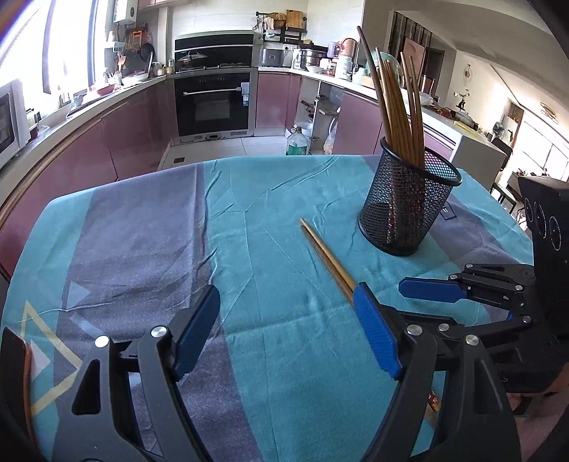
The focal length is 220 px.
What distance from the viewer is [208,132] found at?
2026 mm

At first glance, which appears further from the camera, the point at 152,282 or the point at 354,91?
the point at 354,91

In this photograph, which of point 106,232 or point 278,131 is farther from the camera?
point 278,131

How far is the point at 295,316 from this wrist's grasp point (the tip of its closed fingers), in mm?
36

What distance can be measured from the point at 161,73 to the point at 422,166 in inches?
100.11

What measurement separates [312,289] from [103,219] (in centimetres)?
24.6

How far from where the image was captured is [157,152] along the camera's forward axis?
1.509 metres

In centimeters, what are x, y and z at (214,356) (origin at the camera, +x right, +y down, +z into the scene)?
(-4.7, 8.4, 12.1)

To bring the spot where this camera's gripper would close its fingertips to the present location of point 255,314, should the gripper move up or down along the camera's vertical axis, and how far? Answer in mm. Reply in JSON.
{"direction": "down", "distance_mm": 26}

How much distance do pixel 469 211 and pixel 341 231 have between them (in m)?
0.276

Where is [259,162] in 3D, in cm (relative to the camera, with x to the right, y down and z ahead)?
(-3.7, -9.2, 29.1)

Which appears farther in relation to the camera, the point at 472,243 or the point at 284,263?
the point at 472,243

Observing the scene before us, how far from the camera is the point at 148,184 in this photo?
237mm

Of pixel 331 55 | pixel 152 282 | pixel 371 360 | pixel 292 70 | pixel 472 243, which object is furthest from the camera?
pixel 292 70

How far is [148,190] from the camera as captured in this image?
231 mm

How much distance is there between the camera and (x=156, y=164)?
4.860 feet

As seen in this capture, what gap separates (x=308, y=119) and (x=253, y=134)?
0.682m

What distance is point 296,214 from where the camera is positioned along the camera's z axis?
231 millimetres

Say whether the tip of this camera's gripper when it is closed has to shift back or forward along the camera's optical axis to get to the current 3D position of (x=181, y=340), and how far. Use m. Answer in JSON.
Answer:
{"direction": "back", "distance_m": 0.063}

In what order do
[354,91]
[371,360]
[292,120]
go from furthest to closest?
[292,120] > [354,91] > [371,360]

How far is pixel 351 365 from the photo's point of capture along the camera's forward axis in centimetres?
12.4

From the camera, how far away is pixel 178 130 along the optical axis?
6.227 ft

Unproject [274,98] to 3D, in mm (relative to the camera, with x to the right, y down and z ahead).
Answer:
(-130, -1347, 1964)

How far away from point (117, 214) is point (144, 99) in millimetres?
1489

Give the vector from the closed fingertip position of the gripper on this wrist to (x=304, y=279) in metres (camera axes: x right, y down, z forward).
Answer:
(0.015, 0.006, 0.044)

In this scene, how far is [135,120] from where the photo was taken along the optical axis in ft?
3.180

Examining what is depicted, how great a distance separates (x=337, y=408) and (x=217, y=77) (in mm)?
2301
